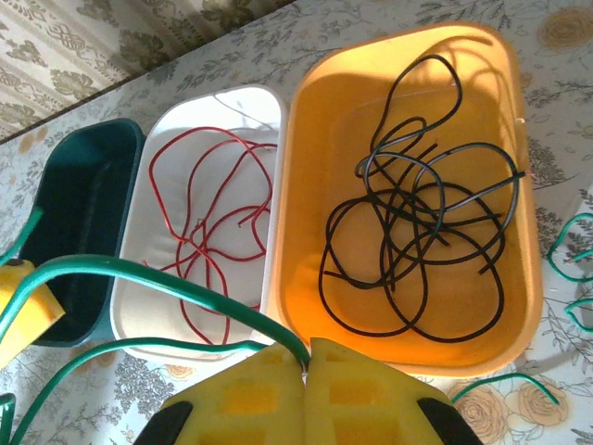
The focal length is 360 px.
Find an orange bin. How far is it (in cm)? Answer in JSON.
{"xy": [315, 176], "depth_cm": 31.7}
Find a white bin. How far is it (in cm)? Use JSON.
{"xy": [259, 111], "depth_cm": 35.2}
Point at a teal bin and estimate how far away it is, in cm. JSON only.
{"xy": [82, 205], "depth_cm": 46.6}
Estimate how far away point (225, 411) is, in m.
0.06
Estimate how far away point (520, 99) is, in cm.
22.5
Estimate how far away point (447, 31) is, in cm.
26.3
